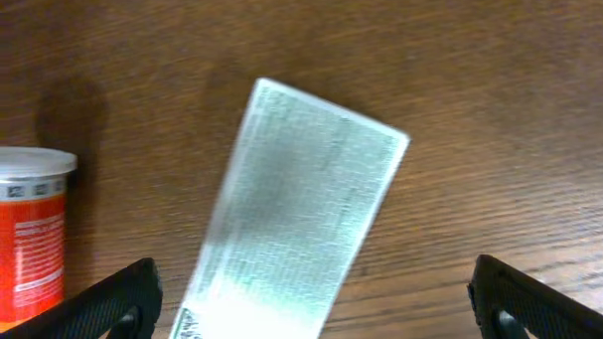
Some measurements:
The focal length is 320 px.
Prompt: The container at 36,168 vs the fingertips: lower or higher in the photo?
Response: higher

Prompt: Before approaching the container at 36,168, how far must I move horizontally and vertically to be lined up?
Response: left 11.1 cm; up 1.4 cm

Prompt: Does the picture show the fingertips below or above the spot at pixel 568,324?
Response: above

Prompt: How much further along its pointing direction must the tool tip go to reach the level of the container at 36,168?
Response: ~4.1 cm

